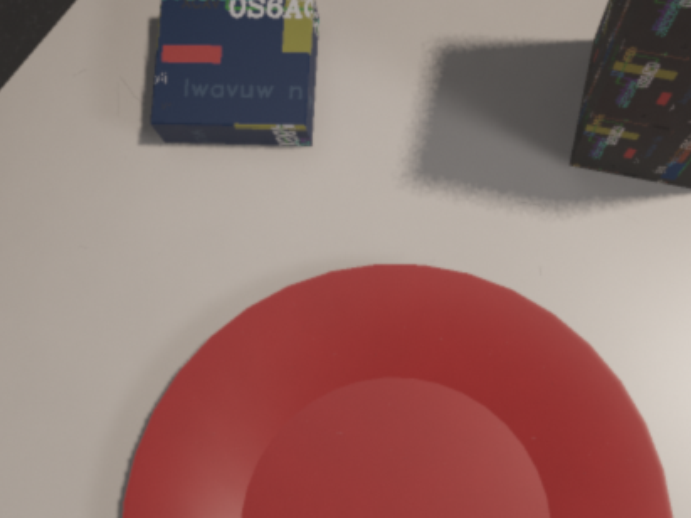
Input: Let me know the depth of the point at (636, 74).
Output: about 39.9 centimetres
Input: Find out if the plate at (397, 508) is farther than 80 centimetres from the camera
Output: no
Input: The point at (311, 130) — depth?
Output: about 53.1 centimetres
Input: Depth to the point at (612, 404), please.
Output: about 47.9 centimetres
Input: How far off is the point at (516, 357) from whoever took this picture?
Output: about 49.1 centimetres
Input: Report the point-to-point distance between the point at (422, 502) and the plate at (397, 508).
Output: about 1.3 centimetres
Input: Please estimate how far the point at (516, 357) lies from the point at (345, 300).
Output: about 9.0 centimetres
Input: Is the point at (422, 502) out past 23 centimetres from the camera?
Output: yes
